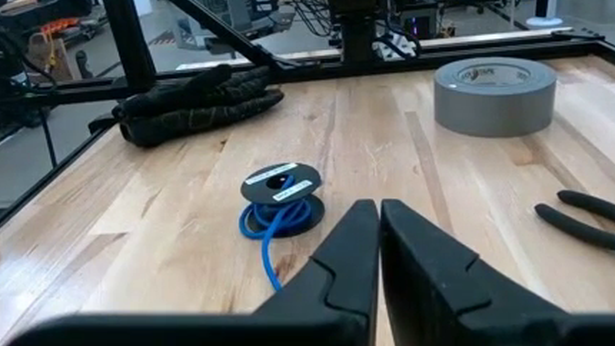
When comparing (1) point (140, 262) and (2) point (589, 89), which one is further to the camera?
(2) point (589, 89)

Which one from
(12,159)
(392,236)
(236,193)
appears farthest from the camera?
(12,159)

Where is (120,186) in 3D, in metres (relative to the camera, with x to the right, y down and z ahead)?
(-0.195, 0.013, 0.499)

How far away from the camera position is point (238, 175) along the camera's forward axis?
489mm

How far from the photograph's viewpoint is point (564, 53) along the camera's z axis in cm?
68.4

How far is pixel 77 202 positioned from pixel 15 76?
47.3 centimetres

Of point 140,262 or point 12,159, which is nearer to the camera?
point 140,262

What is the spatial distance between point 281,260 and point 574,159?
0.30m

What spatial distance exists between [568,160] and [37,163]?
265.5cm

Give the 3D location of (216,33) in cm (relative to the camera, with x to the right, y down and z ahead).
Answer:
(-14.1, -21.9, 72.2)

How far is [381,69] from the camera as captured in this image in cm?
72.0

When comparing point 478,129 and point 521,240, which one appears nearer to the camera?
point 521,240

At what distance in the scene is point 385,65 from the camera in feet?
2.35

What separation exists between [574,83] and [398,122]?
9.85 inches

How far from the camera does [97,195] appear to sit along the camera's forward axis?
490 millimetres

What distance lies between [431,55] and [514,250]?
1.503ft

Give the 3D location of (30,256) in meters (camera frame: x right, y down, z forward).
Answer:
(-0.234, 0.070, 0.409)

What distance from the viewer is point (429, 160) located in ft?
1.52

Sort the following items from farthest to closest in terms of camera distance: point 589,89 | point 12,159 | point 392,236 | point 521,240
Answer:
1. point 12,159
2. point 589,89
3. point 521,240
4. point 392,236

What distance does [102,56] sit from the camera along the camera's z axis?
4.01m

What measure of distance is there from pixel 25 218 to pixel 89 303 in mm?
175

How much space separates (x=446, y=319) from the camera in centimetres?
6.1

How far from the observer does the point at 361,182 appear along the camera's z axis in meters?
0.45
